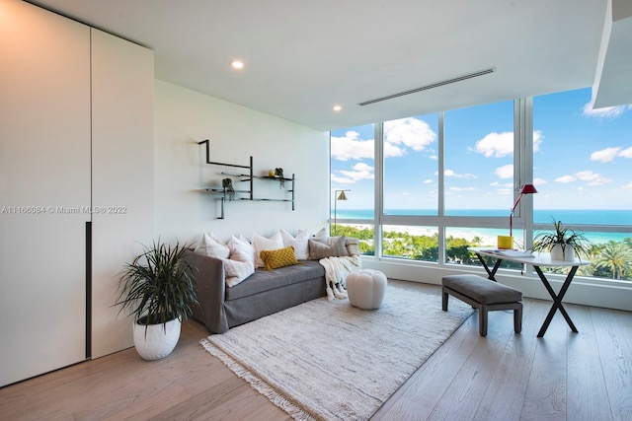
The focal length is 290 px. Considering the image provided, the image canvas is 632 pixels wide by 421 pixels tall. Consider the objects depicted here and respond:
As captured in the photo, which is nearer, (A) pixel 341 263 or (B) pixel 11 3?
(B) pixel 11 3

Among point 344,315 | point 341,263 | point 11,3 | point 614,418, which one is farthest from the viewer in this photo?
point 341,263

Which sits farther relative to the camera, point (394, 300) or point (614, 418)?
point (394, 300)

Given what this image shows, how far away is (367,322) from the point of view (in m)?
3.06

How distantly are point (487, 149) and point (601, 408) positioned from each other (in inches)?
140

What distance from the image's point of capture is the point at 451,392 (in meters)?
1.93

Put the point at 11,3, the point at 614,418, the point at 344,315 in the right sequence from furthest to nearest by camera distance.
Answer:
the point at 344,315
the point at 11,3
the point at 614,418

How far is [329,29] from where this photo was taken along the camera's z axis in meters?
2.43

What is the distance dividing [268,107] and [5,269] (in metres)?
3.40

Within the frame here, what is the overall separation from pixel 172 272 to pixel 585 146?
5.18 m

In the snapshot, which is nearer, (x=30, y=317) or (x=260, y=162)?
(x=30, y=317)

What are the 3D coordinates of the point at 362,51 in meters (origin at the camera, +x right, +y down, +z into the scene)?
(0.46, -1.55, 2.78)

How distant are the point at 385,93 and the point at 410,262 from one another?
9.42 feet

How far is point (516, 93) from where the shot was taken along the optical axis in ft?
12.1

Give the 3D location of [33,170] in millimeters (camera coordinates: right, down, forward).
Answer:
(-2110, -302, 2133)

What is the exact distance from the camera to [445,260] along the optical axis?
4785 millimetres

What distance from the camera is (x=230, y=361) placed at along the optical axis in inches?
91.1

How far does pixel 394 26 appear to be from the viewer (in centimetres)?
238

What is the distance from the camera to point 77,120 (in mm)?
2326

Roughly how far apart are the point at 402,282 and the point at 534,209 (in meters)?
2.19

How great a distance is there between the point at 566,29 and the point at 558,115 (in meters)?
2.01

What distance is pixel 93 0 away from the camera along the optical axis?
2092 mm

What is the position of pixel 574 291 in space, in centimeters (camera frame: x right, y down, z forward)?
(332, 104, 368)
